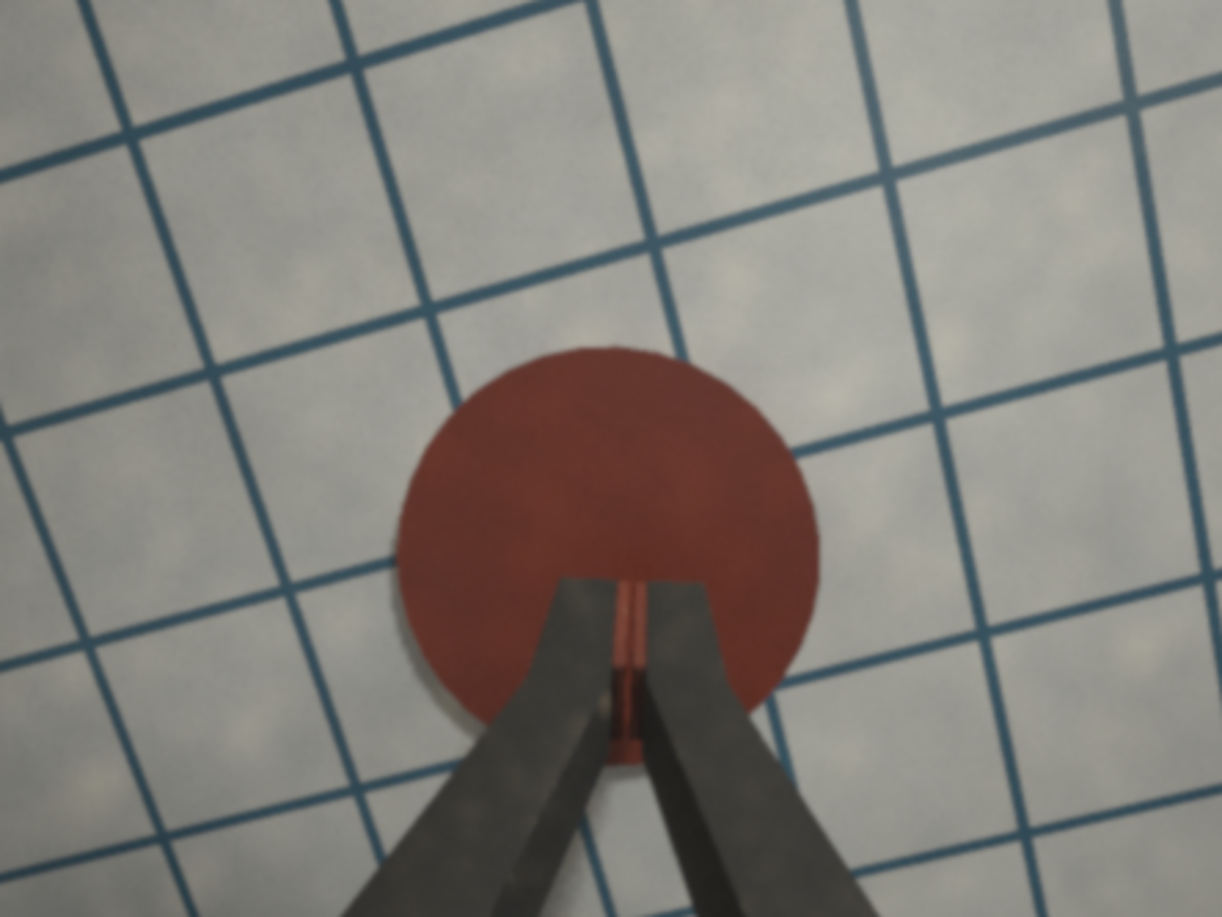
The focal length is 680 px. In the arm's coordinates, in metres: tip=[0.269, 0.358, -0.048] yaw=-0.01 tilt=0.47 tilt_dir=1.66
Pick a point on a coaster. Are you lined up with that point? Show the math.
Coaster: pixel (604, 505)
Spot straight below the gripper: (636, 593)
Error right in the picture ≈ -0.007 m
Error up in the picture ≈ 0.018 m
Picture right, in the arm's axes = (cos(yaw), sin(yaw)) = (cos(-0.01), sin(-0.01)) = (1.000, -0.010)
Picture up, in the arm's axes = (-sin(yaw), cos(yaw)) = (0.010, 1.000)
Move = error right × picture right + error up × picture up = -0.007 × (1.000, -0.010) + 0.018 × (0.010, 1.000) = (-0.007, 0.018) m
Goal = tip + move = (0.269, 0.358) + (-0.007, 0.018) = (0.262, 0.376) m
Length of the move = √((-0.007)² + 0.018²) = 0.019 m
Lined up (within 0.02 m)? 0.019 < 0.02, so yes
